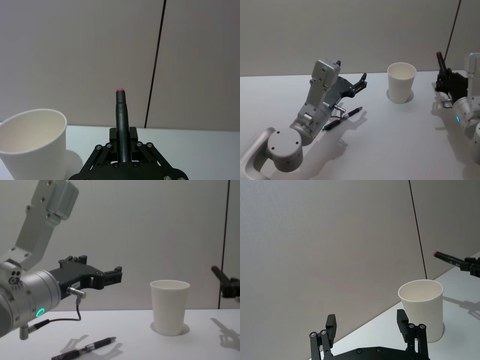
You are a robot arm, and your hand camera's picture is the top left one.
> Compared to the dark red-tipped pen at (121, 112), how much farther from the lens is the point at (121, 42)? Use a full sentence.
Along the optical axis, the point at (121, 42) is offset behind the dark red-tipped pen at (121, 112) by 11.5 cm.
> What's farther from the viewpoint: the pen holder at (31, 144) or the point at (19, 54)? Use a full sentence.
Of the two, the pen holder at (31, 144) and the point at (19, 54), the farther is the point at (19, 54).
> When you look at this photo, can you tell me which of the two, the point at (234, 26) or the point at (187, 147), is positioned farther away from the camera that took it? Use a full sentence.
Between the point at (234, 26) and the point at (187, 147), the greater distance from the camera belongs to the point at (187, 147).
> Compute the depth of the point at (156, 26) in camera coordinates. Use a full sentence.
From where the picture was taken, the point at (156, 26) is about 27.3 cm away.
